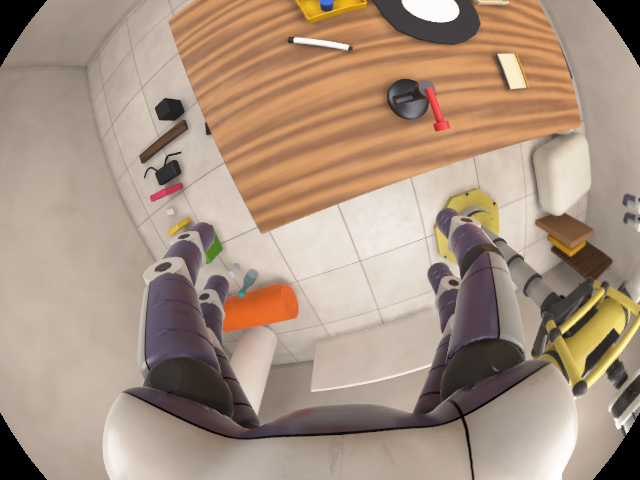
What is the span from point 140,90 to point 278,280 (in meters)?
1.974

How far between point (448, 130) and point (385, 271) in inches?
48.41

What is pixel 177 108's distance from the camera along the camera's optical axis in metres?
1.048

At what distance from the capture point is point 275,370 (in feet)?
6.890

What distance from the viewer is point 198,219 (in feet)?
4.841

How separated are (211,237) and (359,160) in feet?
1.360

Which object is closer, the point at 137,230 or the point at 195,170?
the point at 195,170

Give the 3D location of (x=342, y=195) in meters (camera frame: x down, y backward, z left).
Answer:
(-0.111, -0.537, -0.056)

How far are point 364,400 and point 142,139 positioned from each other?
109.82 inches

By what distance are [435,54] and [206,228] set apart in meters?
0.626

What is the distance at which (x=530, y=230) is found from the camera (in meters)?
1.296

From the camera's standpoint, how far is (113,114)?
109.5cm

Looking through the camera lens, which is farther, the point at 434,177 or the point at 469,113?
the point at 434,177

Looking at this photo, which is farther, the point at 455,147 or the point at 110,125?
the point at 110,125

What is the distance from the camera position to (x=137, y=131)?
118.1 cm

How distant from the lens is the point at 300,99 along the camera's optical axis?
442 mm

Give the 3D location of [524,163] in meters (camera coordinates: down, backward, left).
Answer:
(-0.587, -1.084, -1.570)

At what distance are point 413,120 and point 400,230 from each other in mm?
1040

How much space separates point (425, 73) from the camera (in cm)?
38.3

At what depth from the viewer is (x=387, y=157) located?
1.599ft

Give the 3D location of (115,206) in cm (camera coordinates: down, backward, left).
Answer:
(-30.0, -133.9, 183.3)
